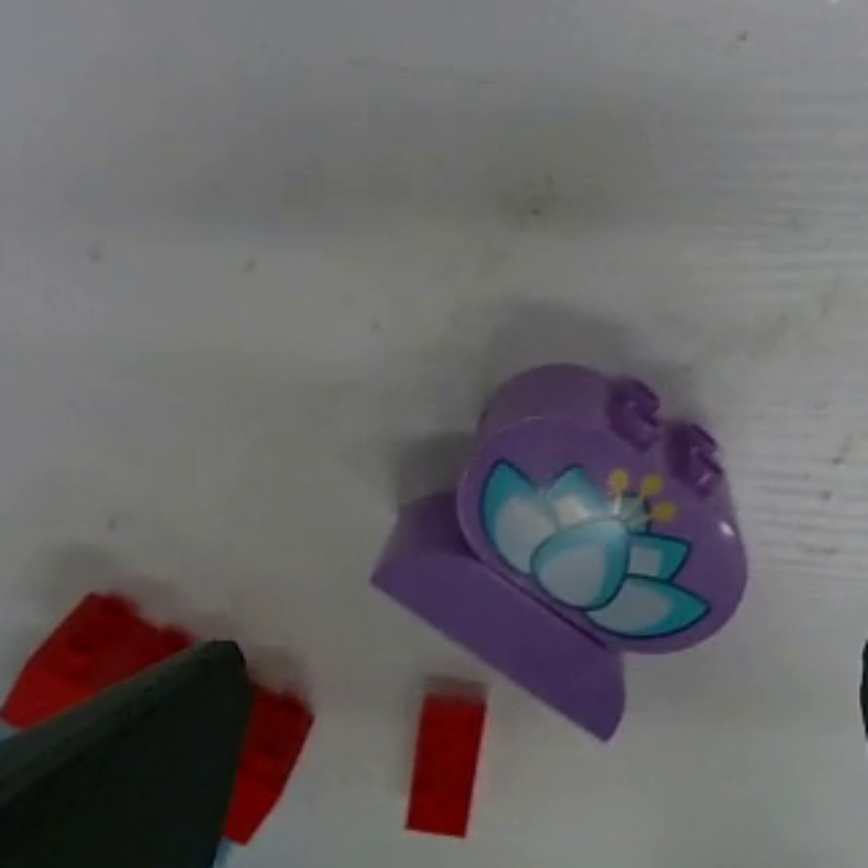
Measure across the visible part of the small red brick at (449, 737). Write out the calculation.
True span ≈ 3.7 cm
Opposite edges: (437, 835), (456, 685)
Apparent span = √((456 − 437)² + (835 − 685)²) = 151 px
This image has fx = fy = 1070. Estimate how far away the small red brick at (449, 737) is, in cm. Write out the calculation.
Distance = focal length × true span ÷ apparent span = 1070 × 3.7 ÷ 151 = 26.2 cm
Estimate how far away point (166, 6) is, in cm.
20.2
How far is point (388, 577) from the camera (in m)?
0.219
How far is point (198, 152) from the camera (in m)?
0.213
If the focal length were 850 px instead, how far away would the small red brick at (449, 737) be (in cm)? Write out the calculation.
Distance = focal length × true span ÷ apparent span = 850 × 3.7 ÷ 151 = 20.8 cm
